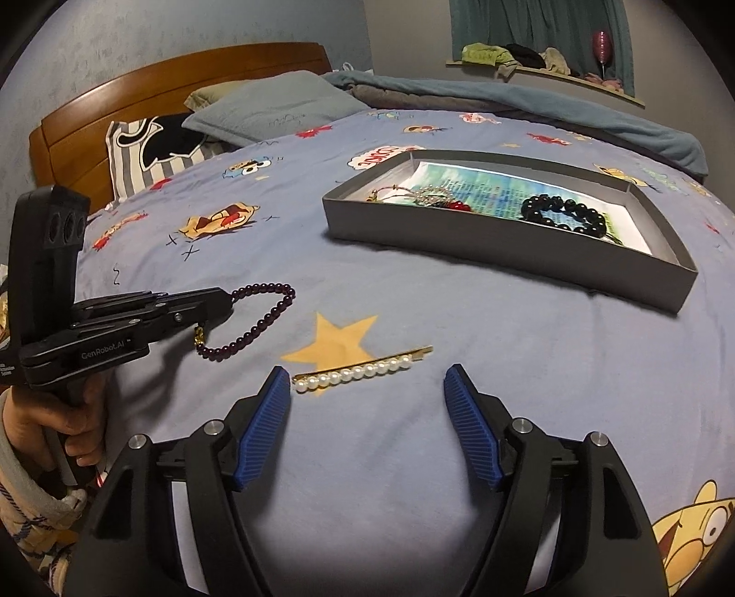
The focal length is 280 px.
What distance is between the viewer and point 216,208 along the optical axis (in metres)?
0.349

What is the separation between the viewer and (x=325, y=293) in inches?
6.95

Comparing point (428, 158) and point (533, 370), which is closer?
point (533, 370)

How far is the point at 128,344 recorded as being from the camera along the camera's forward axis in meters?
0.102

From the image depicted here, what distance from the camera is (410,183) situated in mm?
304

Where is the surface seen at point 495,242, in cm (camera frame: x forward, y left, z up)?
(15.9, -8.2, 3.7)

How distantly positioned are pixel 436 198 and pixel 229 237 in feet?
0.699

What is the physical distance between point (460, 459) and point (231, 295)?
0.173 meters

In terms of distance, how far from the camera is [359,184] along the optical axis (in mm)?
262

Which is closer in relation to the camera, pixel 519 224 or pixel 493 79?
pixel 519 224

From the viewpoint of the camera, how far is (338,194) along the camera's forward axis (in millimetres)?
236

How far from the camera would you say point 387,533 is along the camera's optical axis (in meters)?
0.075

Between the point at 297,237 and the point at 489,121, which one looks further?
the point at 489,121

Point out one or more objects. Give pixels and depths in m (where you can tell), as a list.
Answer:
- black bead bracelet (565, 214)
- wooden headboard (138, 101)
- shallow grey box (506, 248): 0.158 m
- pearl hair clip (363, 368): 0.127 m

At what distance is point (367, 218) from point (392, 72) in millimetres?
2515

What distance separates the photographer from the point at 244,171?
0.485 m

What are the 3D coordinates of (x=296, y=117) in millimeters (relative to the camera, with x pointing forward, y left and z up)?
(759, 219, 597)

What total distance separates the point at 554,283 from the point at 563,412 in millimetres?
90
